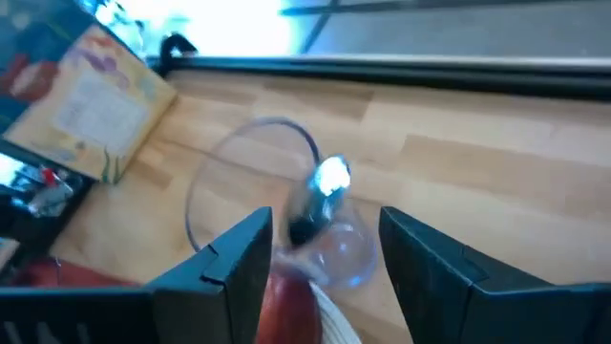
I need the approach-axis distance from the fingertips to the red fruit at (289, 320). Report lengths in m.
approximately 0.074 m

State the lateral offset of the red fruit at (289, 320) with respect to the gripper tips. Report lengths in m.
left: 0.022 m

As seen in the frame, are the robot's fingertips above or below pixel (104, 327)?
above

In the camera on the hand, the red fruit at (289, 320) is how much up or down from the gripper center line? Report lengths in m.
down: 0.121 m

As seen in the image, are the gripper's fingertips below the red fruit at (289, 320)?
no

